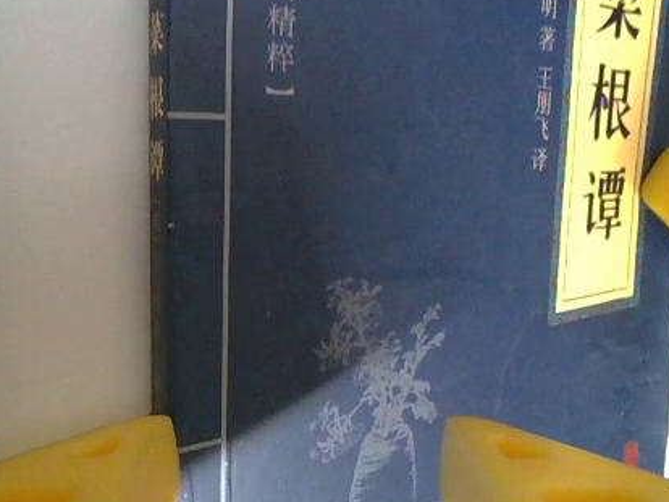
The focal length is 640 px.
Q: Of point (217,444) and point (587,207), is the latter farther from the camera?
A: yes
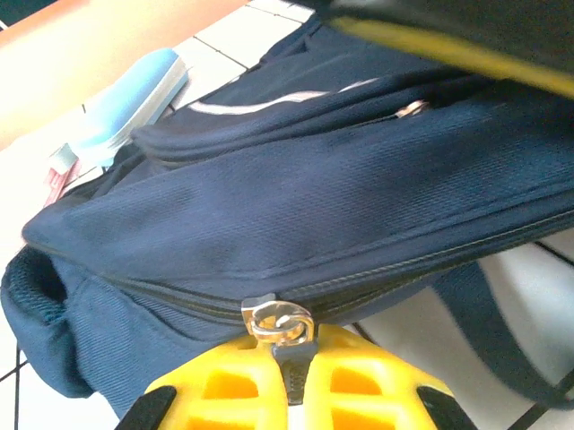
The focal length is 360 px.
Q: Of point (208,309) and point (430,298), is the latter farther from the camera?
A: yes
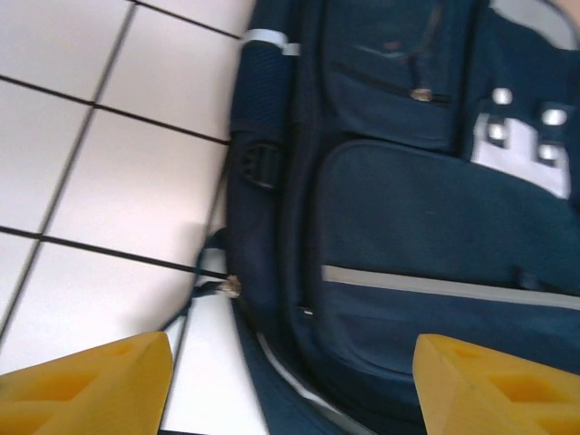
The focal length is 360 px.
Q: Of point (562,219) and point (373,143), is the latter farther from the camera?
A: no
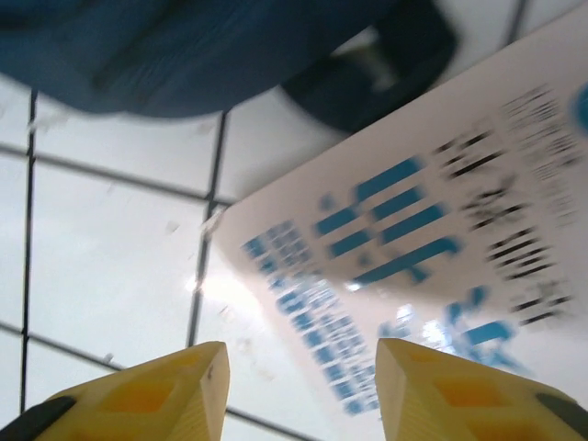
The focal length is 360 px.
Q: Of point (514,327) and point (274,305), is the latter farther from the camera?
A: yes
